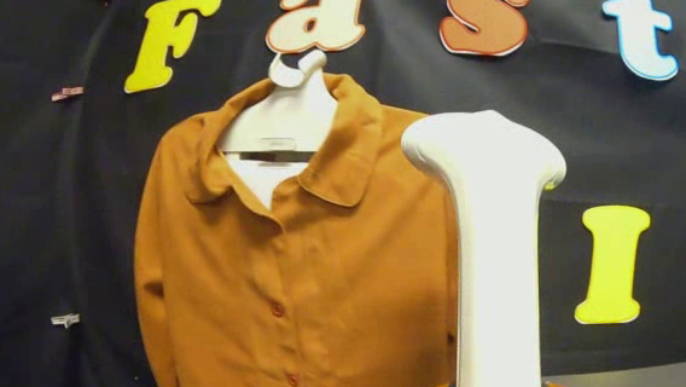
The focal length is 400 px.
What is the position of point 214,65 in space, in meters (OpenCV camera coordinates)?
(-0.357, -0.357, 0.930)

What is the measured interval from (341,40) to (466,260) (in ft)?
2.78

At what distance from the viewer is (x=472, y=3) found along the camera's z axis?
2.564ft

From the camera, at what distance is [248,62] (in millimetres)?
910

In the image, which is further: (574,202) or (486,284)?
(574,202)

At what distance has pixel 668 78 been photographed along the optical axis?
0.65m

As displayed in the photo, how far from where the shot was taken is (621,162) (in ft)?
2.30

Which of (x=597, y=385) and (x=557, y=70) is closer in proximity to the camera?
(x=597, y=385)

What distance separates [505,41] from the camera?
76.0 centimetres

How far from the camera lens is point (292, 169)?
436mm

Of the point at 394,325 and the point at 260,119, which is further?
the point at 260,119

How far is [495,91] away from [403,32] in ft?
0.86

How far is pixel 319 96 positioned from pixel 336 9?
544mm

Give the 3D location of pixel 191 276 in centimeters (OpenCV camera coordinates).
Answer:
(-19.7, 10.7, 46.0)

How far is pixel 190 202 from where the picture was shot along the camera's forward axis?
0.47 meters

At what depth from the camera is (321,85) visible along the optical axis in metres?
0.47

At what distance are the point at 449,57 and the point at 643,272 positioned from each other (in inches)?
28.32

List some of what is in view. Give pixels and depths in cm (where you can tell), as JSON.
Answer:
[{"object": "white hanger", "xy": [286, 115]}, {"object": "tall white plastic garment steamer", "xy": [492, 308], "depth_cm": 10.9}, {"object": "rust-orange buttoned shirt", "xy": [289, 308], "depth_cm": 41.6}]
